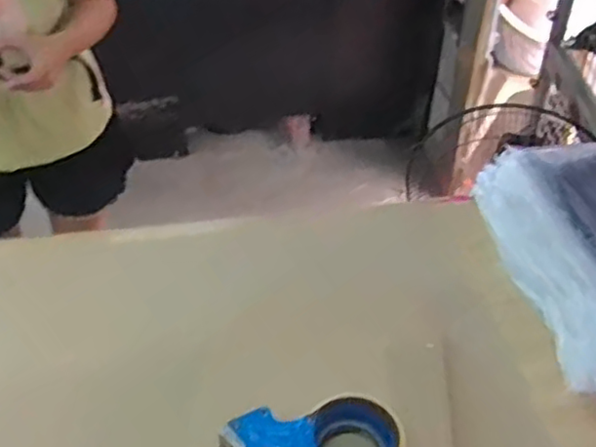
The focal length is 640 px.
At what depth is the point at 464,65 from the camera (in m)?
2.640

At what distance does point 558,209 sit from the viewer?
800 mm

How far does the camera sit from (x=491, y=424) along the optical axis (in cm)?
78.3

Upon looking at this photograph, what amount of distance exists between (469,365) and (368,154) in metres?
2.074

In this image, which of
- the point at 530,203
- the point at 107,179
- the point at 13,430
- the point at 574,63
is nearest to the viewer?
the point at 13,430

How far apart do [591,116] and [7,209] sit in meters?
1.657

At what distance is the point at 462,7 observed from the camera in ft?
7.980

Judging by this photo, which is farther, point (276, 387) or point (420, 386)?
point (276, 387)

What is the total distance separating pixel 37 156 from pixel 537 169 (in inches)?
37.53

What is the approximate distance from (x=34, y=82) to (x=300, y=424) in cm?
74.3

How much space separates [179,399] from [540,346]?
1.547ft

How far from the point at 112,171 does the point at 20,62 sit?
1.546 ft

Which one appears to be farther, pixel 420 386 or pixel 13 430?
pixel 13 430

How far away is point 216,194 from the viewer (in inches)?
106.34

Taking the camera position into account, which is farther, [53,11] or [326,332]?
[53,11]

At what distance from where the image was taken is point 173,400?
0.799m

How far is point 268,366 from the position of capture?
79.1cm

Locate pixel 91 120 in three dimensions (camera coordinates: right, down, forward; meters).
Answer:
(-0.403, -0.204, 1.343)

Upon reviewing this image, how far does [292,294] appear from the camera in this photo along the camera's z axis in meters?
0.789

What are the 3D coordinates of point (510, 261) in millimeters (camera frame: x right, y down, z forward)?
(328, 58, 960)

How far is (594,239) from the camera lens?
2.501 ft

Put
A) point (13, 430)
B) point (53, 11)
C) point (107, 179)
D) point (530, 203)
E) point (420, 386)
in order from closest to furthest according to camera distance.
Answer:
point (420, 386) → point (13, 430) → point (530, 203) → point (53, 11) → point (107, 179)

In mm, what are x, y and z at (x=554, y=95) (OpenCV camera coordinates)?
(952, -476, 2284)
